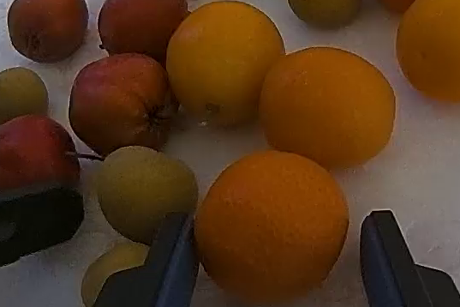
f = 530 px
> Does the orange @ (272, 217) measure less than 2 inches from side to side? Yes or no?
yes
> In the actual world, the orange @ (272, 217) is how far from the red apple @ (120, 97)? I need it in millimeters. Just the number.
60
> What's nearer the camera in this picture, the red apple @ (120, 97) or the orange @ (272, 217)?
orange
